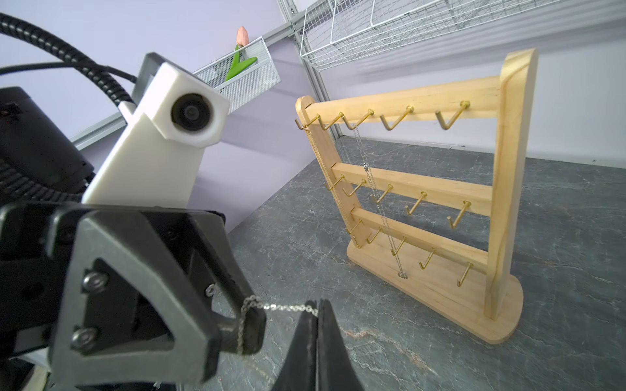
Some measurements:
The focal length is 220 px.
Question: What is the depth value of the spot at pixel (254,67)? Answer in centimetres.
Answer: I'd say 51.9 cm.

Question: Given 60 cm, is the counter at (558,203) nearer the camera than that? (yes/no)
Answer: yes

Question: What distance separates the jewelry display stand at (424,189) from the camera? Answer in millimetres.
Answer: Looks like 228 mm.

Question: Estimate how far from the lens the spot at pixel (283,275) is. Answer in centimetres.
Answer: Roughly 46.7 cm.

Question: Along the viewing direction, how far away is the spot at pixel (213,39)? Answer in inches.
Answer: I'd say 23.5 in.

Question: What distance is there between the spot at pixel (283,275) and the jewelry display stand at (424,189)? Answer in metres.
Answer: Best guess: 0.344 m.

